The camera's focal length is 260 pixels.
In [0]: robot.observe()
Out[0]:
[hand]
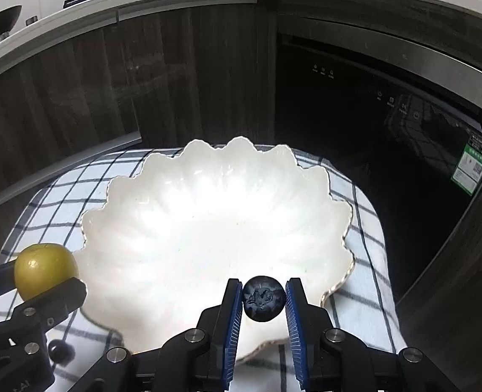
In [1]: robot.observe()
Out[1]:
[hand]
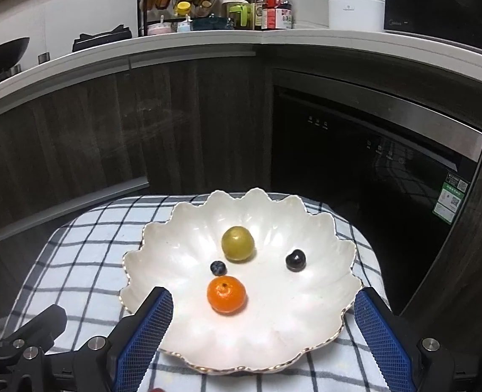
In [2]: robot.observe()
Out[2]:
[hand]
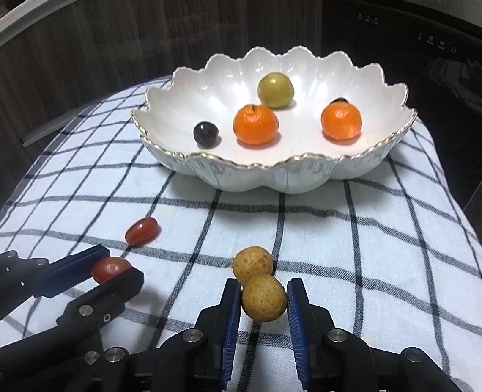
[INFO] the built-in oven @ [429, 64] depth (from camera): 0.360 meters
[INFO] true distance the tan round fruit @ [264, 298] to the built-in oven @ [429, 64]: 0.528 meters
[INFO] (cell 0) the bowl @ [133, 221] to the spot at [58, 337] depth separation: 0.102 meters
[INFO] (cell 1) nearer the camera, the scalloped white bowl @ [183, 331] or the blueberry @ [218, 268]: the scalloped white bowl
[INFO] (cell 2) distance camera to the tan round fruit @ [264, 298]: 0.112 meters
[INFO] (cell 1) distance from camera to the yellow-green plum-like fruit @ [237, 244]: 0.358 meters
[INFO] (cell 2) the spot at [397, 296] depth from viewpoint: 0.143 meters
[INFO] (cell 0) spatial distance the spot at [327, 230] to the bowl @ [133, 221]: 0.235 meters
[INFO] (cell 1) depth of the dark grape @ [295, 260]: 0.343 meters
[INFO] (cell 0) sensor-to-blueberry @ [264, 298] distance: 0.101 meters
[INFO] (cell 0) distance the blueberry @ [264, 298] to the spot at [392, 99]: 0.427 meters
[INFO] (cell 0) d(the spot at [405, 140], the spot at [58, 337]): 0.585 meters
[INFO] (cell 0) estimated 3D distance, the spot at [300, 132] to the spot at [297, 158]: 0.299 meters
